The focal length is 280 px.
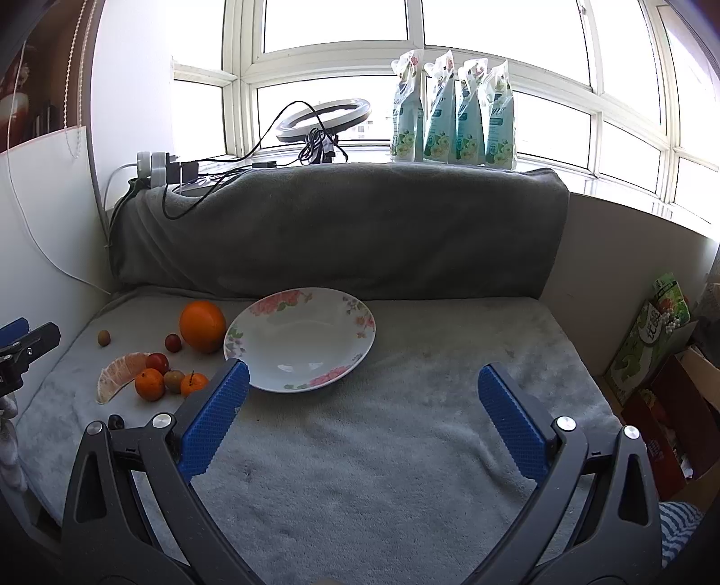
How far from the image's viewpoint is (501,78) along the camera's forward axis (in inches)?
14.61

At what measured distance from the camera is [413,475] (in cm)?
18.3

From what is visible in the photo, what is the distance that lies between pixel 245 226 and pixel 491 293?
0.373 meters

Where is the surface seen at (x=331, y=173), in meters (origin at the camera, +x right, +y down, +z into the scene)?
(-0.038, -0.140, 0.328)

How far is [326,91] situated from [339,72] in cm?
10.6

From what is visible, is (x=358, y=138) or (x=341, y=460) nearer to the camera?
(x=341, y=460)

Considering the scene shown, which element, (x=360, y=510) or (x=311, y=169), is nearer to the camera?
(x=360, y=510)

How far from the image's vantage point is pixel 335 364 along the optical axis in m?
0.283

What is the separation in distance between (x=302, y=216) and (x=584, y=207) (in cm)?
43.3

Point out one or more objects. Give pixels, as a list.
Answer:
- ring light (324, 119)

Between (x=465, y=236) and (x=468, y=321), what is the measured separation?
0.115 m

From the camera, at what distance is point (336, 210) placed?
0.345m

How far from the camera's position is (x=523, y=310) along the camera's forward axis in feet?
1.192

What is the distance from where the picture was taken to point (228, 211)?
1.106 ft

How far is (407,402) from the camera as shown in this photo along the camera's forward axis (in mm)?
252

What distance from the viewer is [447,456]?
7.65 inches

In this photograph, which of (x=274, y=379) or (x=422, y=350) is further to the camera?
(x=422, y=350)

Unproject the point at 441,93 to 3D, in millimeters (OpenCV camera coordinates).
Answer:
(145, -347, 404)
